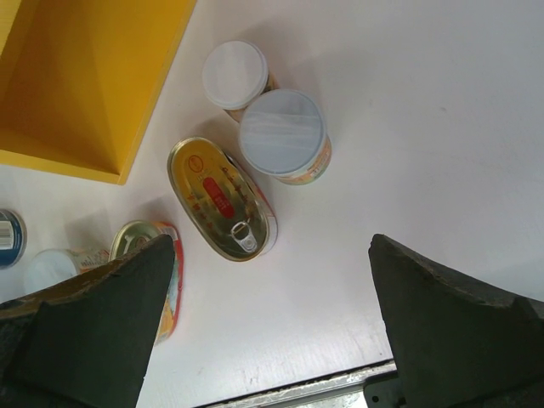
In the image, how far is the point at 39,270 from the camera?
13.94 inches

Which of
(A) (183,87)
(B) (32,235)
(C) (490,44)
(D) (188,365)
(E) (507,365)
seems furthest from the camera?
(B) (32,235)

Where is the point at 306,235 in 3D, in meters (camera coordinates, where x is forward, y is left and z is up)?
(0.354, -0.034, -0.033)

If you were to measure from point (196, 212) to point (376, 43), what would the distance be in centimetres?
26.1

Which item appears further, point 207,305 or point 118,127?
point 118,127

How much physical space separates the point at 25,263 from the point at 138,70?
0.993 feet

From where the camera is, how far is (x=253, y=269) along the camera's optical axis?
366 mm

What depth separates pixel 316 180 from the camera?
35.5cm

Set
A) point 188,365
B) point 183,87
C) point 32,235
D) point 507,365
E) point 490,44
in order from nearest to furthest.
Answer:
1. point 507,365
2. point 490,44
3. point 188,365
4. point 183,87
5. point 32,235

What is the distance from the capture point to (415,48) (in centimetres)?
34.0

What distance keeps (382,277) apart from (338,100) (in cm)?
26.4

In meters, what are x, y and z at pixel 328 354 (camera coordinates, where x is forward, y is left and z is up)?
(0.340, -0.055, -0.156)

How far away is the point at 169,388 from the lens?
1.252ft

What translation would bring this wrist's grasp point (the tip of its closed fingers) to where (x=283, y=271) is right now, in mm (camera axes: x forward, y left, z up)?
(208, -11, -56)

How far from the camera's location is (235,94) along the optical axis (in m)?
0.304

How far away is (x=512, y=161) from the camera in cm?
31.0

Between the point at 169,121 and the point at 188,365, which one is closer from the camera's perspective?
the point at 188,365

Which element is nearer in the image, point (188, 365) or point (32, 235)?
point (188, 365)

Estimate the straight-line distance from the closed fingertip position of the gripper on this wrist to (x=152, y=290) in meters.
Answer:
0.053

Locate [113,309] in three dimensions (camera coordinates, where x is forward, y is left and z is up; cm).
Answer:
(9.2, 4.5, -3.0)

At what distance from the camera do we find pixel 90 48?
1.409 ft

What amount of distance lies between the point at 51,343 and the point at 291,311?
305 millimetres

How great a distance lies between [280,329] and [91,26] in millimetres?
449

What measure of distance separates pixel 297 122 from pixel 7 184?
44.2cm

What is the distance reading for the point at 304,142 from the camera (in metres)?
0.273

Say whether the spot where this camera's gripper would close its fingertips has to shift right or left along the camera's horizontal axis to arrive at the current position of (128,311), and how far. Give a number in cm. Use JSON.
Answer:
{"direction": "left", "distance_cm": 4.3}

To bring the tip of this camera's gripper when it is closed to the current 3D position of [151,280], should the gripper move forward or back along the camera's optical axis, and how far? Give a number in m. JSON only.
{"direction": "back", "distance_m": 0.028}
